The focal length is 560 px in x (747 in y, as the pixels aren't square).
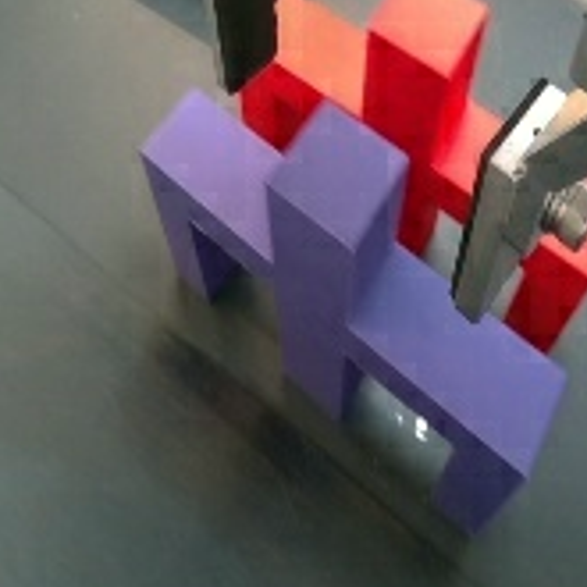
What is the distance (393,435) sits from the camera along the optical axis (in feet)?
0.769

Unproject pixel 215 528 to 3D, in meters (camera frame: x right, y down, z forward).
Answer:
(-0.024, 0.054, 0.173)

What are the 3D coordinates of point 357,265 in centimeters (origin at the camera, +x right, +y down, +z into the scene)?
(1.8, -0.6, 15.7)

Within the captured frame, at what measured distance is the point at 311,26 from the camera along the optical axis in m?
0.229

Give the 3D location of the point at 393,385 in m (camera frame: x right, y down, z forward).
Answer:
(0.033, 0.023, 0.180)

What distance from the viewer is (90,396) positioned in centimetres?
19.5

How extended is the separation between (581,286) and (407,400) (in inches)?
2.69

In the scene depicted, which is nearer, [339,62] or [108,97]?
[339,62]

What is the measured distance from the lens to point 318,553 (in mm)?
182

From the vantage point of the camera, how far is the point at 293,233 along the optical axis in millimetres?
165

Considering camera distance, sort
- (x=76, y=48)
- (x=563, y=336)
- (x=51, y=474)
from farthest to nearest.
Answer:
(x=76, y=48), (x=563, y=336), (x=51, y=474)

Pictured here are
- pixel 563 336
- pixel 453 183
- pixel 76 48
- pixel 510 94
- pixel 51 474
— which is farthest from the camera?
pixel 76 48

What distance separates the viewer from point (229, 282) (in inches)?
10.49

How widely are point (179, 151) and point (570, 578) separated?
19.3 cm

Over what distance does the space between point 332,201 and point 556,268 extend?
3.46 inches

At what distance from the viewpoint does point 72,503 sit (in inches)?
6.25

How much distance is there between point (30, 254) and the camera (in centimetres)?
24.6

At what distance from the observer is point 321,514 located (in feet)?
0.649

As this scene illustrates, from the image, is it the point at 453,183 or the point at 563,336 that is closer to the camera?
the point at 453,183

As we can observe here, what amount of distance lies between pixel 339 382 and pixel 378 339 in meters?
0.039

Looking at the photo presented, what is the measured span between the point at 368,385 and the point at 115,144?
0.167 metres

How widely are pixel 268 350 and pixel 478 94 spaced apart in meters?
0.162

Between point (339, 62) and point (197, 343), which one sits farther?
point (197, 343)
